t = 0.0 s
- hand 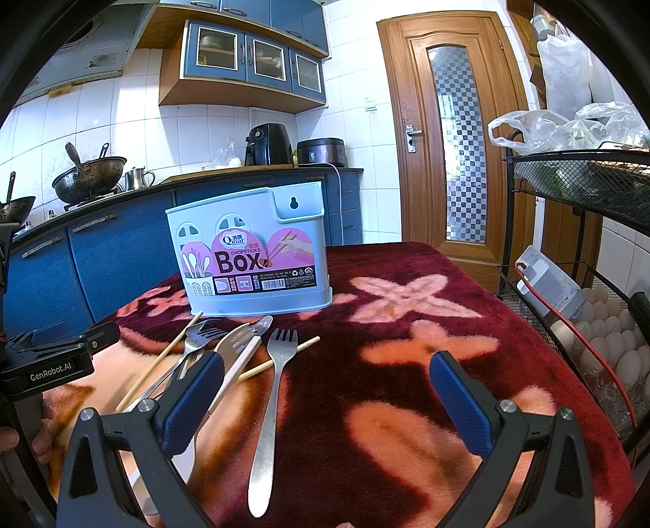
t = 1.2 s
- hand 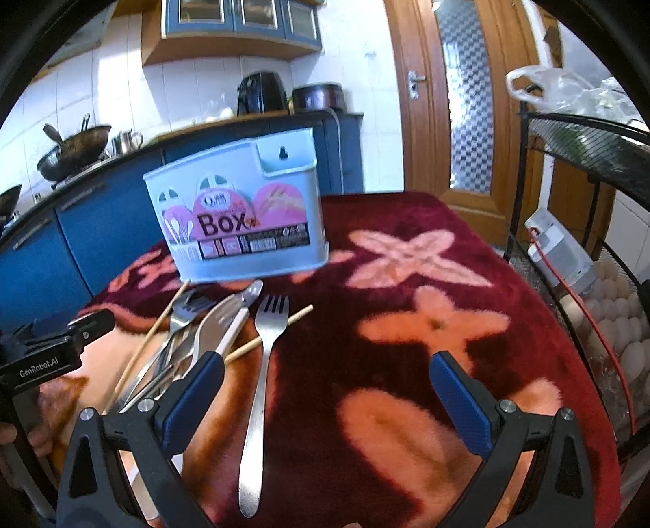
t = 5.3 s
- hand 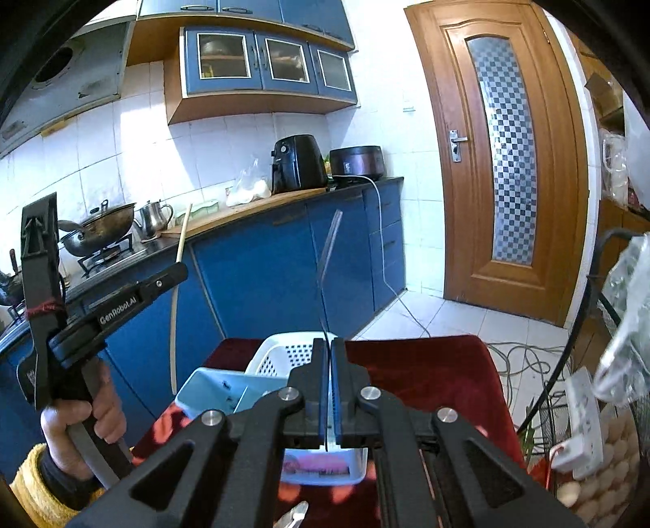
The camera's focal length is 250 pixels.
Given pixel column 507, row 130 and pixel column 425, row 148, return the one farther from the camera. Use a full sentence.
Measured from the camera, the farther of pixel column 507, row 130 and pixel column 425, row 148 is pixel column 425, row 148.
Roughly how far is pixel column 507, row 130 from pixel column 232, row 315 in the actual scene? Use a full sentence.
distance from pixel column 507, row 130 to pixel column 232, row 315 is roughly 1.501 m
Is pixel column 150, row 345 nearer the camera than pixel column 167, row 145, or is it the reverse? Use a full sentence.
Checking pixel column 150, row 345 against pixel column 167, row 145, the one with less depth is pixel column 150, row 345.
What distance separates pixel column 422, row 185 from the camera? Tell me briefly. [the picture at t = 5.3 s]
The camera depth at pixel column 422, row 185 is 1.323 m.
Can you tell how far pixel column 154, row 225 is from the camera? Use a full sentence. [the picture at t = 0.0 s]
The camera is separated from pixel column 154, row 225 by 0.631 m.
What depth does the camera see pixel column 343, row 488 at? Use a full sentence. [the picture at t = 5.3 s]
Looking through the camera, pixel column 343, row 488 is about 0.220 m away.
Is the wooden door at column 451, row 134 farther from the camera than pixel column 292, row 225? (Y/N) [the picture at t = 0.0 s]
Y
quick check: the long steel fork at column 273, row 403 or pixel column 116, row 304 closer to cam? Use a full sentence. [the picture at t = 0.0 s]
Looking at the long steel fork at column 273, row 403 and pixel column 116, row 304, what sits nearer the lens is the long steel fork at column 273, row 403.
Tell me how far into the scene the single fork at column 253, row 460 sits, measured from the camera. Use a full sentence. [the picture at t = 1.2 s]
The single fork at column 253, row 460 sits 0.099 m from the camera.
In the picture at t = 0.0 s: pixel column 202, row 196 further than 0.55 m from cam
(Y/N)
Y
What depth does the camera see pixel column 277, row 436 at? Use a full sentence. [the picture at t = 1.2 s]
Judging by eye, pixel column 277, row 436 is 0.111 m from the camera.
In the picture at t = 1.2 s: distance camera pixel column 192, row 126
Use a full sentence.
The estimated depth of pixel column 192, row 126 from the camera is 0.593 m.
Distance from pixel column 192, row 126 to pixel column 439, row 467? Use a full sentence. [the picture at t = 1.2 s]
Taking depth into account, pixel column 439, row 467 and pixel column 192, row 126 are 0.907 m apart.
